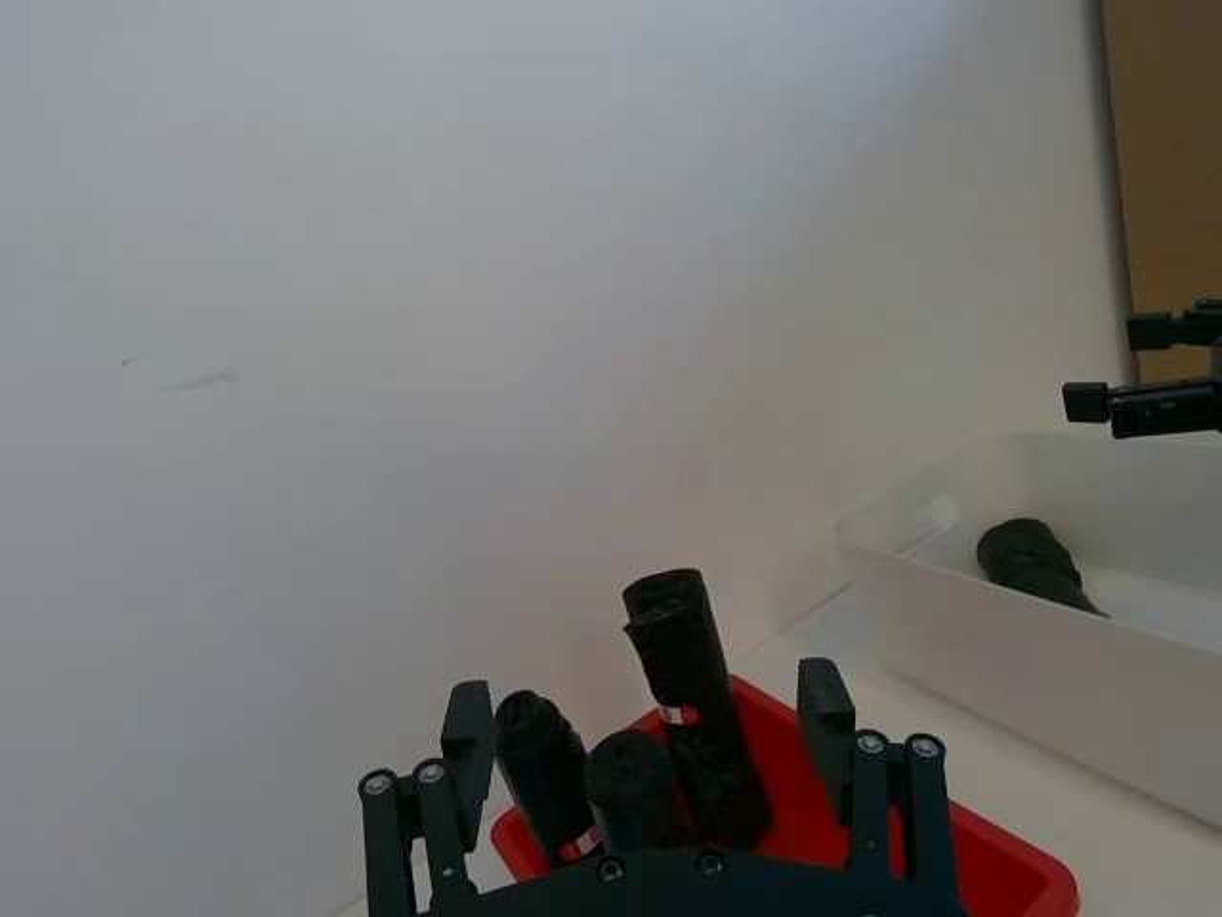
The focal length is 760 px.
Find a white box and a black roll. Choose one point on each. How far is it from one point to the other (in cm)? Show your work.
White box: pixel (1121, 692), depth: about 37.0 cm
Black roll: pixel (673, 629), depth: about 40.5 cm
Offset in the image plane: about 22.2 cm
Depth offset = 40.5 - 37.0 = 3.5 cm
Distance = sqrt(offset in the image plane^2 + depth offset^2) = sqrt(22.2^2 + 3.5^2) = 22.5 cm
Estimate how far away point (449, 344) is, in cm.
48.4
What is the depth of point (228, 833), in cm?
45.0
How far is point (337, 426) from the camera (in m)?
0.46
